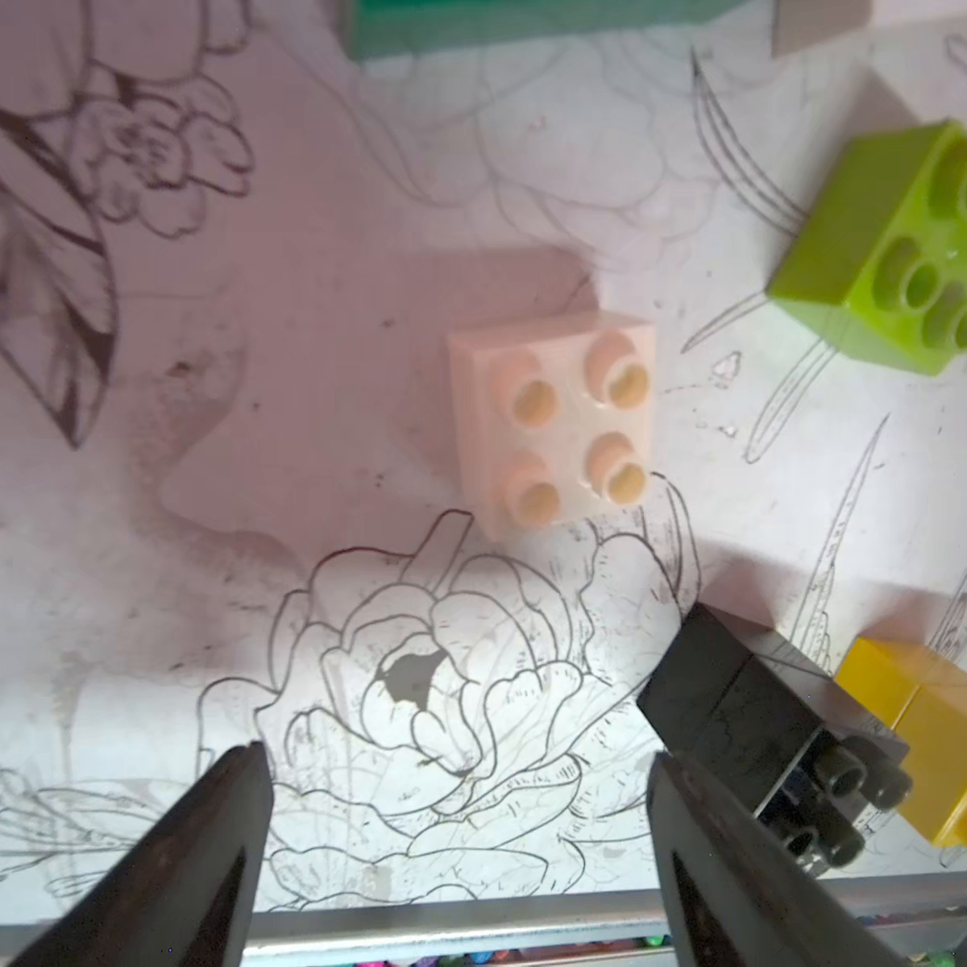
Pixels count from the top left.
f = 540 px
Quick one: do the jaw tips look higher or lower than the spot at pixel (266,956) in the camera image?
Higher
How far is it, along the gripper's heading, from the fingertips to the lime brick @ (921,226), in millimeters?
41mm
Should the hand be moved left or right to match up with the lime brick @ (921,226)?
Right
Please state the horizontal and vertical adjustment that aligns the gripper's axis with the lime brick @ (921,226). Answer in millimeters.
Right by 80mm, up by 82mm
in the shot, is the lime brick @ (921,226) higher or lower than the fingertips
Higher
